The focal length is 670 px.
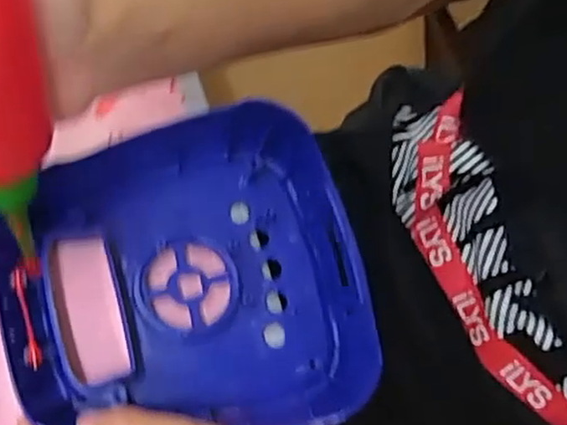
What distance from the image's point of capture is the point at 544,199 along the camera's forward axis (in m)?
0.409

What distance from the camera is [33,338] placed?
1.020 ft

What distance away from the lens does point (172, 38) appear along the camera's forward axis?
0.315 metres

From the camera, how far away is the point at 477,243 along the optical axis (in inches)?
18.28

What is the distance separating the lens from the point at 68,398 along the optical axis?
0.301 metres

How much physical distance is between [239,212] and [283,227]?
0.086 ft

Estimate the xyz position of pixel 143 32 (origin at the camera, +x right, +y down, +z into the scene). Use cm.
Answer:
(-6.4, -8.0, 30.2)

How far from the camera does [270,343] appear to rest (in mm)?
351

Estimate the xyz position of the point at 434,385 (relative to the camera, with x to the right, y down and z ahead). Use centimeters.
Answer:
(12.2, 14.5, 57.1)

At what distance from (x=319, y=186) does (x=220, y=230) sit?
0.190 ft

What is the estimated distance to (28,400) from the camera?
29.1 cm

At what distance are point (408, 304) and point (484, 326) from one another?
132 mm

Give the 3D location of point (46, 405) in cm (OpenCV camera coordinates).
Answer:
(-11.1, 9.1, 29.3)

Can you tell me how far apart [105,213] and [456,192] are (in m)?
0.249

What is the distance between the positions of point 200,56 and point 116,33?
0.182 feet

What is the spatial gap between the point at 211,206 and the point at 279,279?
56 millimetres

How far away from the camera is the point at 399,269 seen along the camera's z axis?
0.595 metres

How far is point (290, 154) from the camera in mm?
368
